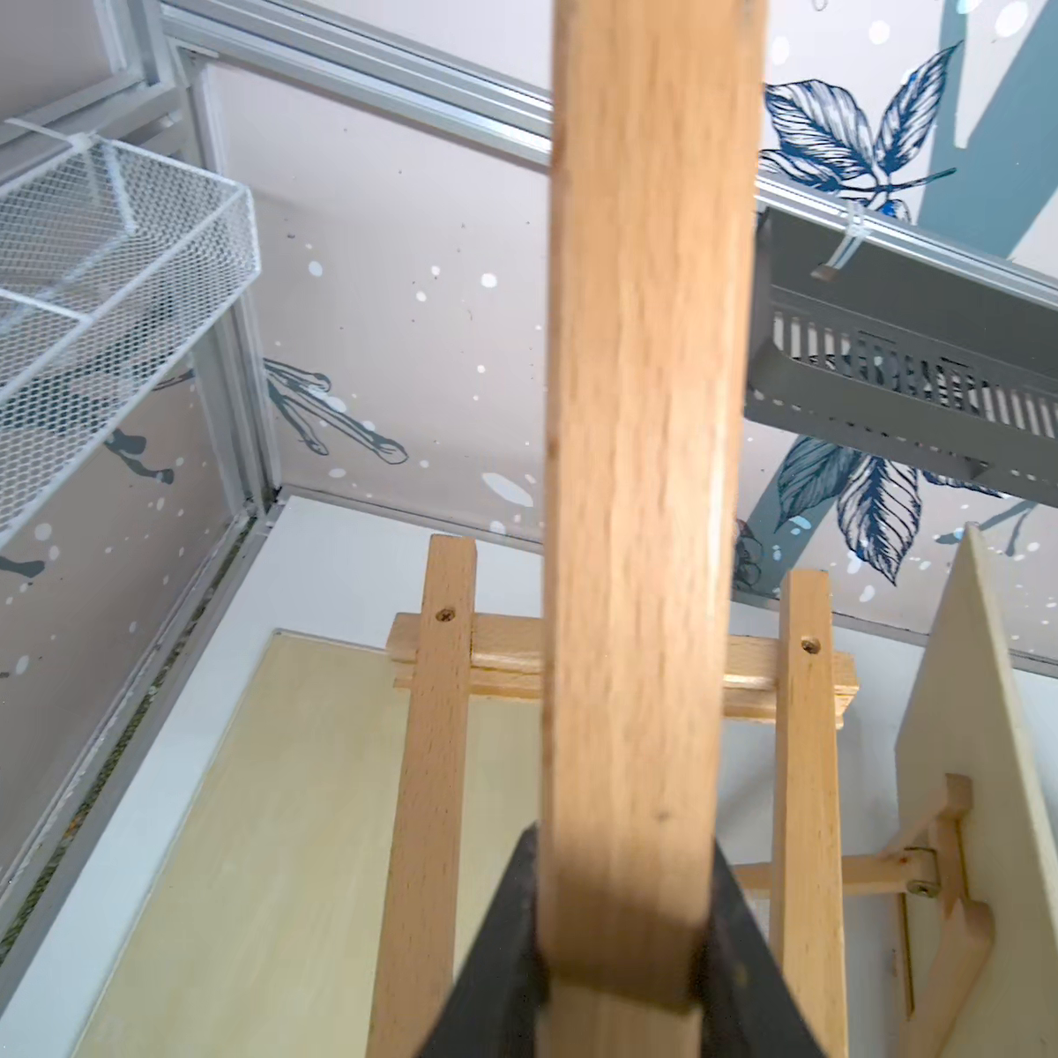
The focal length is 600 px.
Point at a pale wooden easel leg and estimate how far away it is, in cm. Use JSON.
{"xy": [420, 905], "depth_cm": 16.3}
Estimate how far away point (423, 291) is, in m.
0.518
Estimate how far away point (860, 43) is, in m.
0.391
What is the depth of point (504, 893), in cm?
7.9
